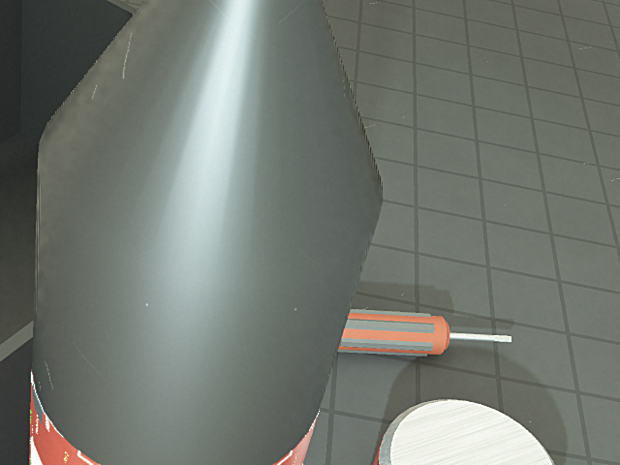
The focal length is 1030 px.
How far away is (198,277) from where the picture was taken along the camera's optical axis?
0.753ft

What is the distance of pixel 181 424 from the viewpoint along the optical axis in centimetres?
26.3

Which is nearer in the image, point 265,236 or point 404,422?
point 265,236

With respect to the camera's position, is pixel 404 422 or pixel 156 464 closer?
pixel 156 464

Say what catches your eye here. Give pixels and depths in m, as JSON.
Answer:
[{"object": "screwdriver", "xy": [402, 333], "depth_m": 0.537}]

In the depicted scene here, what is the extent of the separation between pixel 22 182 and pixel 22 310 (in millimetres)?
102

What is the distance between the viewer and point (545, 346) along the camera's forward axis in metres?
0.58

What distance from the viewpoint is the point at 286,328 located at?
248 millimetres

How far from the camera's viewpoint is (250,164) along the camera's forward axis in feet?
0.74

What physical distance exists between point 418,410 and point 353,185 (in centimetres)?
25.3

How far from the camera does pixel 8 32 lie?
0.57 metres

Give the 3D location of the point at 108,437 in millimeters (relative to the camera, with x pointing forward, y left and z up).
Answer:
(271, 53, -54)

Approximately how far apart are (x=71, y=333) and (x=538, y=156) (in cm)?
52.1

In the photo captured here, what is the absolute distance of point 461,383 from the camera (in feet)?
1.78

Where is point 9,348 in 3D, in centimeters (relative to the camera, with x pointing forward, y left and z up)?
(34.9, 10.2, -3.9)

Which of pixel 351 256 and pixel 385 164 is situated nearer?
pixel 351 256

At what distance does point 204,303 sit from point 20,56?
0.40m

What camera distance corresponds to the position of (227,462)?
0.28 metres
